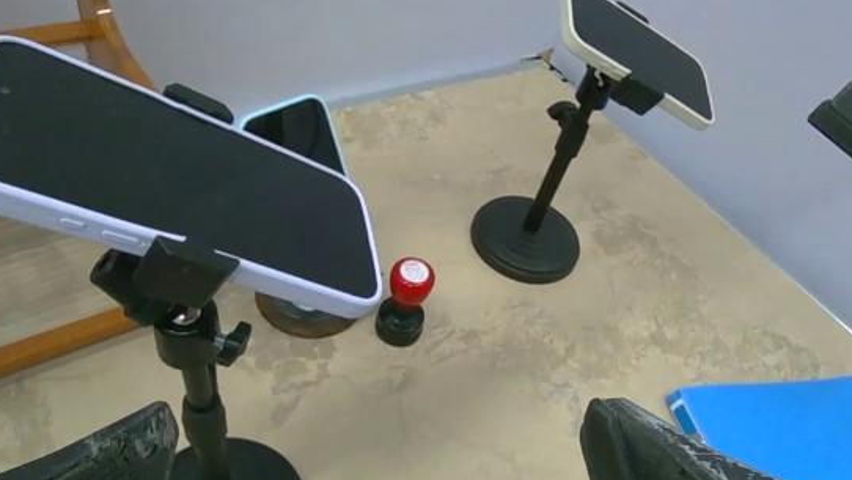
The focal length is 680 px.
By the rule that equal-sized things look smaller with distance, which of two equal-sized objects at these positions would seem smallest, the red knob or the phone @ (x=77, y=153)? the red knob
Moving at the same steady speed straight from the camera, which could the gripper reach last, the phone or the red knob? the red knob
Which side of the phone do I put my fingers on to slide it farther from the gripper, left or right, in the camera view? right
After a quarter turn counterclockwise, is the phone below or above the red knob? below
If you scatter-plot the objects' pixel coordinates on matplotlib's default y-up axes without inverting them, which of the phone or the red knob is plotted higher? the red knob
